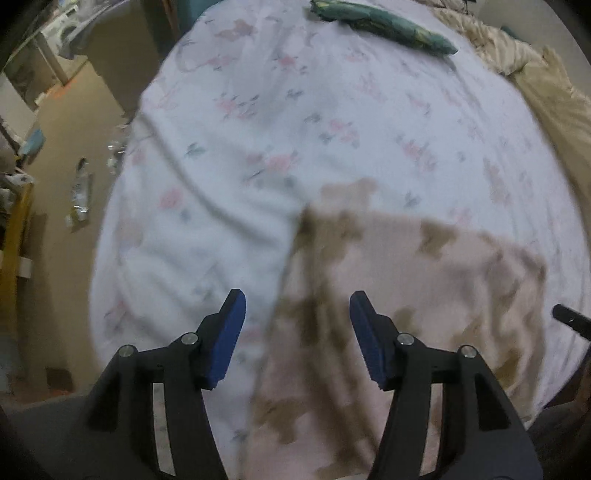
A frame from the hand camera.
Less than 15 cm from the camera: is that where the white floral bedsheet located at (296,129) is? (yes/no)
no
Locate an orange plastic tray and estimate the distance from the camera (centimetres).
This image doesn't seem to have an orange plastic tray in it.
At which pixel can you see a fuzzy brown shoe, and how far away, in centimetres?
I can't tell, because I don't see any fuzzy brown shoe.
